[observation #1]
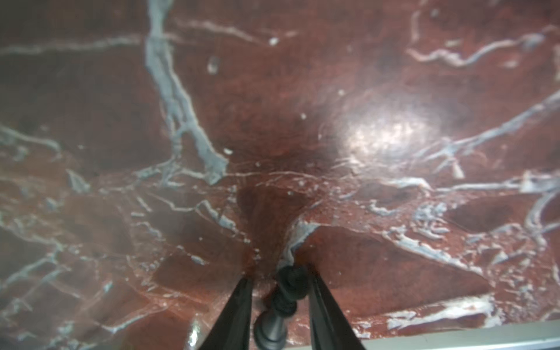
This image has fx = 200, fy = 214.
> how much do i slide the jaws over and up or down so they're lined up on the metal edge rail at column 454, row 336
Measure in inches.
right 4.1 inches, then down 1.8 inches
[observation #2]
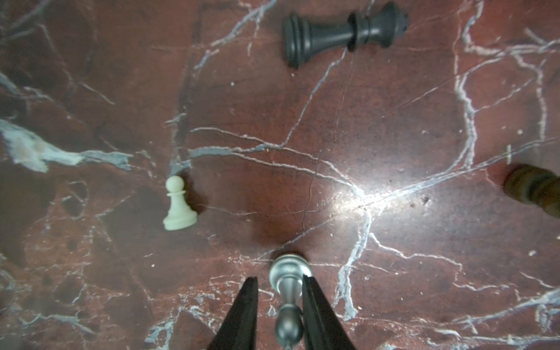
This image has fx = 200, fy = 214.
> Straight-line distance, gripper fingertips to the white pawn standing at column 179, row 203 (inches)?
approx. 2.5 inches
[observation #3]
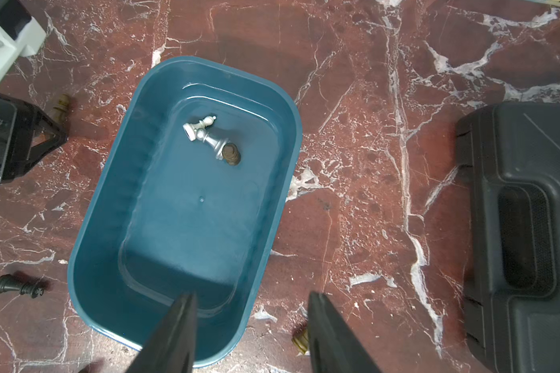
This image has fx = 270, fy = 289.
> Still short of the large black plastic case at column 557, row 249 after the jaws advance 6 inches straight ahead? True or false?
false
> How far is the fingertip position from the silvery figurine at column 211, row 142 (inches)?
approx. 9.0 inches
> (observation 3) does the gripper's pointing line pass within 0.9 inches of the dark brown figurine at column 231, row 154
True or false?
false
